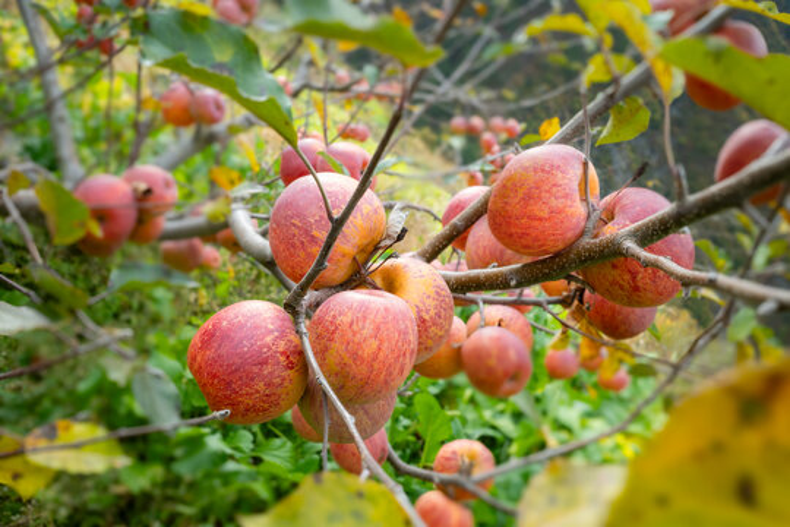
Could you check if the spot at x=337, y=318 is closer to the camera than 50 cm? yes
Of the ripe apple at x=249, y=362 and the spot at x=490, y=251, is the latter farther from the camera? yes
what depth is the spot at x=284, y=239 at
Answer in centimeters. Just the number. 42.9
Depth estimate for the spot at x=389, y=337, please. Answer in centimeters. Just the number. 38.2
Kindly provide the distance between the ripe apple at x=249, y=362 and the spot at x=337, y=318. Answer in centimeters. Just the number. 6.7
